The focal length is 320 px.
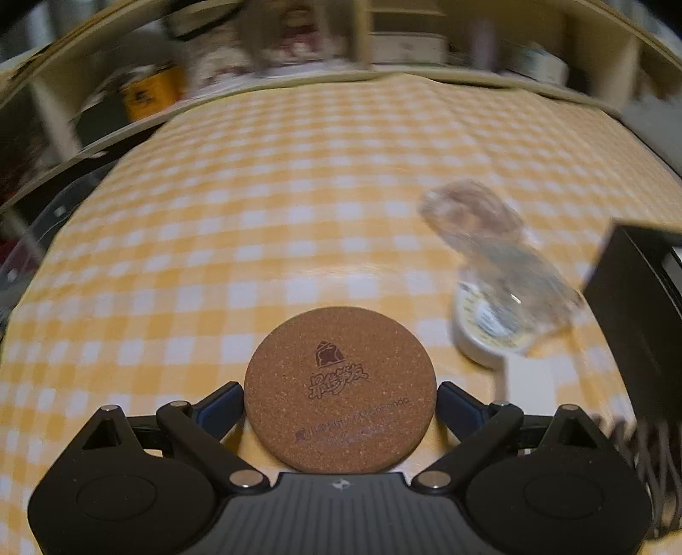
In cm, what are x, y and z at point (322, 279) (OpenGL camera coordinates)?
(-1.2, 2.1, -21.1)

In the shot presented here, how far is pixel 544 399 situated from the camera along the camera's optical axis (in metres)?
0.13

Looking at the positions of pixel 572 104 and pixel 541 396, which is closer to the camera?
pixel 541 396

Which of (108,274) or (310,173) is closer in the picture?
(108,274)

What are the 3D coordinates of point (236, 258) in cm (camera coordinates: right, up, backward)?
(-7.7, 3.9, -22.4)

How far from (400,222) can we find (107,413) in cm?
23.0

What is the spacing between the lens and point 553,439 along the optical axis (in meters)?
0.07

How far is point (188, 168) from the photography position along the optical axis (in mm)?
310

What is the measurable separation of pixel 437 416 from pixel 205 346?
0.456 feet

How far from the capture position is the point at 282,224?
244 mm

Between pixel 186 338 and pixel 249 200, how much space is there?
0.462 ft

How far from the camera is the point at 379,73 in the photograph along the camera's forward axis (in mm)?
455

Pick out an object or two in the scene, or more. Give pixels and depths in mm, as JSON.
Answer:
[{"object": "cork coaster", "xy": [340, 391], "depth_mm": 135}]

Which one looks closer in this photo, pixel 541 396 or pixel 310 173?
pixel 541 396

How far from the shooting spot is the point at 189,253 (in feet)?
0.75

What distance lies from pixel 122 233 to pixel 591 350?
406 millimetres

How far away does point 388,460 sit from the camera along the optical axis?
4.67 inches

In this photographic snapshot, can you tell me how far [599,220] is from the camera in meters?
0.24
